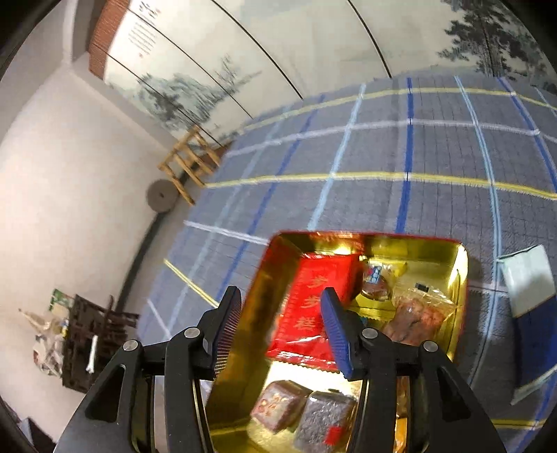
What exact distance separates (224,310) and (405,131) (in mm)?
300

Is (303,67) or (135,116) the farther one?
(135,116)

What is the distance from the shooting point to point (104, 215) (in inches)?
84.24

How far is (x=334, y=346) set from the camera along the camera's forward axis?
8.1 cm

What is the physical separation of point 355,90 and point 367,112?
11.5 centimetres

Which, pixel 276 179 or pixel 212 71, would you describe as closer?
pixel 276 179

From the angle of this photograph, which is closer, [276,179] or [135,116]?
[276,179]

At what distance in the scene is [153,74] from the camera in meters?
1.035

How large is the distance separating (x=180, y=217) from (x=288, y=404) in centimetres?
260.2

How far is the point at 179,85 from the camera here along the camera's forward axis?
1.149 metres

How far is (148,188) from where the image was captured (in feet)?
8.339

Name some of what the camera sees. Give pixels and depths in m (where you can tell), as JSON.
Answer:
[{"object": "pale box", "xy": [529, 278]}, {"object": "red packet", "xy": [309, 296], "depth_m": 0.167}, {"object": "clear bag", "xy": [417, 317]}, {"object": "plaid cloth", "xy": [383, 146], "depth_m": 0.244}, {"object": "gold-lined tin", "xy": [459, 278], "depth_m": 0.118}]

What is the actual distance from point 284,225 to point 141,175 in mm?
2985

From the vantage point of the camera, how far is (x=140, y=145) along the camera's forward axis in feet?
7.553

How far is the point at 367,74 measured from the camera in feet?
2.256

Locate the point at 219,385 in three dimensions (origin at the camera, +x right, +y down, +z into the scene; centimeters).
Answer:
(-5.7, 14.4, 16.5)

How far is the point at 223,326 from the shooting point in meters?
0.078

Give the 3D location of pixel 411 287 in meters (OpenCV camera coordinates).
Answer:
(0.104, 0.040, 0.143)
